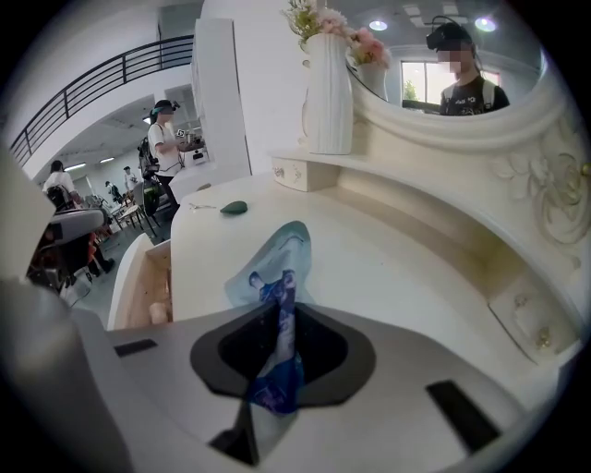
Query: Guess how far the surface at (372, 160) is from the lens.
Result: 21.2 cm.
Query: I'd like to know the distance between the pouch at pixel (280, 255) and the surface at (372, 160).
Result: 23.7 cm.
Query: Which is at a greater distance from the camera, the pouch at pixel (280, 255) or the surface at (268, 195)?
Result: The surface at (268, 195).
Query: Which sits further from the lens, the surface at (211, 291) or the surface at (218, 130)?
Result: The surface at (218, 130).
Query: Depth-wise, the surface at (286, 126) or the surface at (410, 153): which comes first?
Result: The surface at (410, 153).
